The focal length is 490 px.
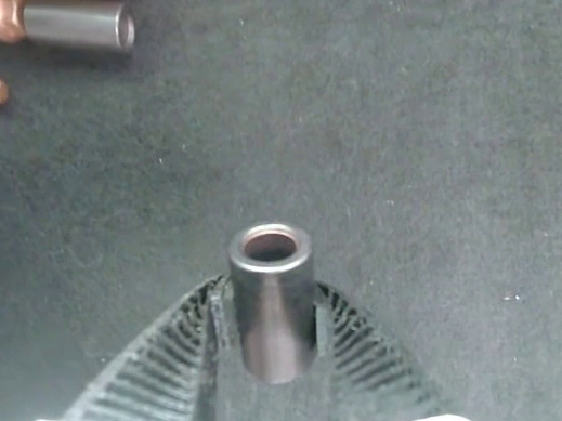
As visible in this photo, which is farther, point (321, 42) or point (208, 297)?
point (321, 42)

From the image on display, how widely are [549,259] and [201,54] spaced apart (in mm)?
158

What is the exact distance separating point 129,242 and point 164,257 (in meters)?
0.015

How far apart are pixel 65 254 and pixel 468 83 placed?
6.79 inches

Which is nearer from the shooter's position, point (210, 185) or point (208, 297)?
point (208, 297)

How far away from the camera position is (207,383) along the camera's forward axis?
3.80 inches

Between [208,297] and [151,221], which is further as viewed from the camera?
[151,221]

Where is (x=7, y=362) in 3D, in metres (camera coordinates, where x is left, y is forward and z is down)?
(0.110, 0.200, 0.061)

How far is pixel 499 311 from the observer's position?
194mm

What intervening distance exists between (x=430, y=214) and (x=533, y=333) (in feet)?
0.204

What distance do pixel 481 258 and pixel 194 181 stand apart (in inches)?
4.63

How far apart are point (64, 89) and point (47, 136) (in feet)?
0.066

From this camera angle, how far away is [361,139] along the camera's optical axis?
193 millimetres

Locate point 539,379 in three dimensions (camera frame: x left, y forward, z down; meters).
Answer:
(-0.103, 0.195, 0.067)

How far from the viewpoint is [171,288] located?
0.198 m

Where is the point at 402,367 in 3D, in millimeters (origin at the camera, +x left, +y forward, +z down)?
(-23, 95, 30)

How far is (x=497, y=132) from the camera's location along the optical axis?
19.2 centimetres

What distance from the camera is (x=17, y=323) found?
19.9 centimetres

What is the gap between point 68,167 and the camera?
19.6cm

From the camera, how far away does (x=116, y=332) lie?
0.199m

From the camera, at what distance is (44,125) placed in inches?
7.72
